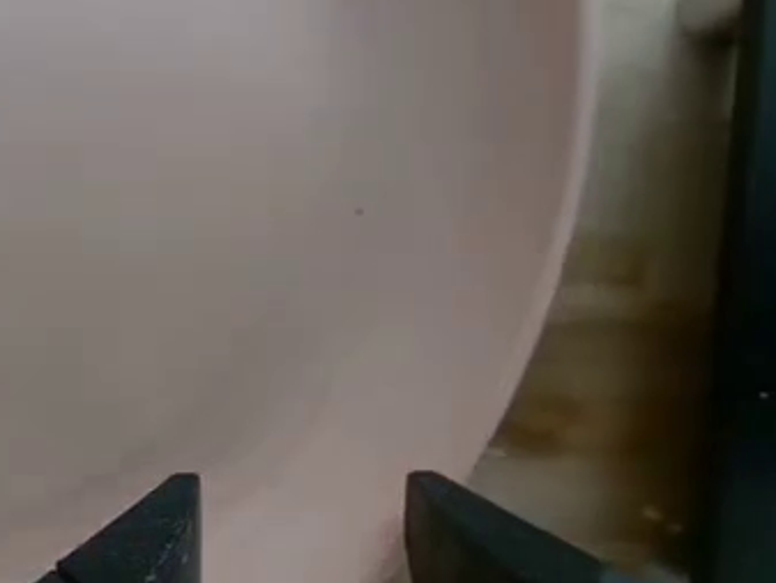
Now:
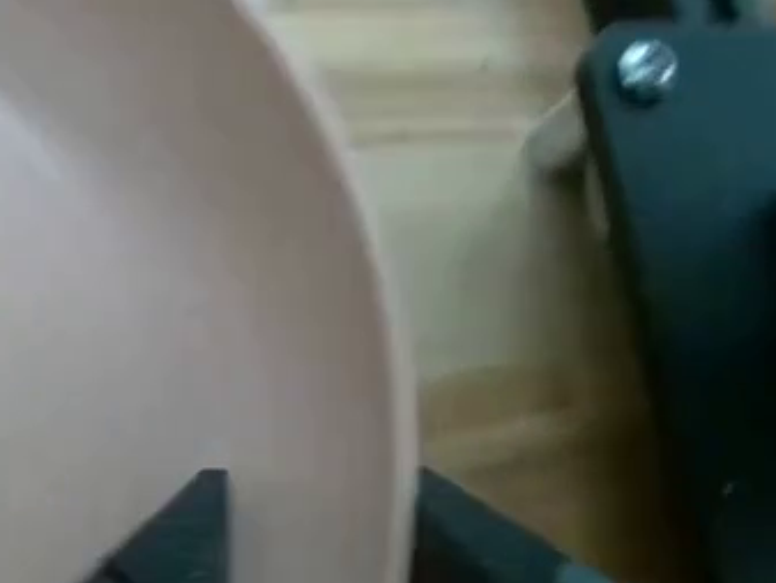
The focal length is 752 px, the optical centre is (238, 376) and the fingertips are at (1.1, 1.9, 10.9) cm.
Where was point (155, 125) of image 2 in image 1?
out of view
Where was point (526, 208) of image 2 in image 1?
[658, 73]
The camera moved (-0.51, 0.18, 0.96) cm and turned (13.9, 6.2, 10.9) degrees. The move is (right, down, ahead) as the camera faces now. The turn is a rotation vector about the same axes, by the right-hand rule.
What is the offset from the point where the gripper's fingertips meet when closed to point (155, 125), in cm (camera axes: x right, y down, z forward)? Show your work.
In image 1: out of view, so can't triangulate
Depth ~ 11.7 cm
Right of the camera = (x - centre x) * depth / focal length = (155 - 238) * 11.7 / 752 = -1.3 cm
Down from the camera = (y - centre y) * depth / focal length = (125 - 376) * 11.7 / 752 = -3.9 cm
Offset = (right, down, depth) - fingertips = (-1.3, -3.9, 11.7) - (1.1, 1.9, 10.9) = (-2.4, -5.8, 0.8) cm
Is that point where the fingertips would close? no
